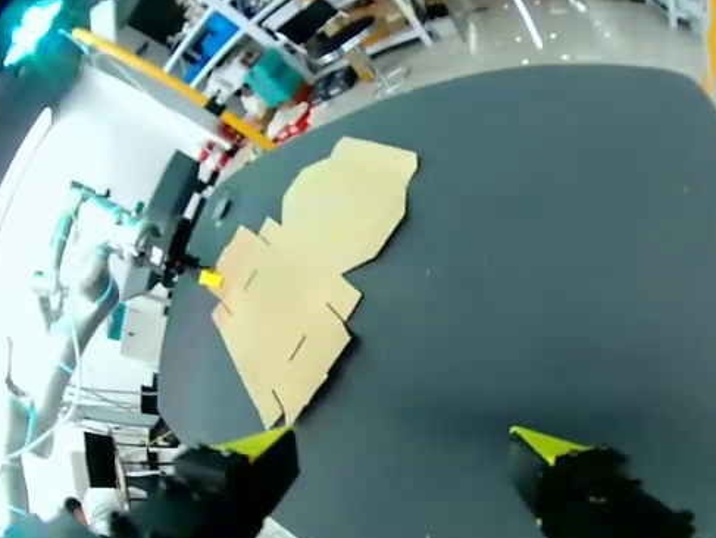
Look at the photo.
(1) Which one is more distant from the lens: the spot at [571, 135] or the spot at [635, 184]?
Solution: The spot at [571, 135]
(2) Find out if the box seen at [306, 252] is farther than 0.9 meters from the camera
Solution: No
(3) Find the difference in distance from the camera, the spot at [494, 74] versus the spot at [356, 468].
Solution: Roughly 0.097 meters
(4) How far does the spot at [591, 183] lie from the point of view of this shot?
Solution: Roughly 0.230 meters
(5) So which is further, the spot at [602, 96] or the spot at [163, 180]?
Solution: The spot at [163, 180]
(6) dist the spot at [356, 468] to the box seen at [306, 252]?
Solution: Roughly 0.292 meters
(7) Could you tell me how far apart the spot at [571, 135] and the spot at [494, 74] really are?
Solution: Roughly 0.185 meters
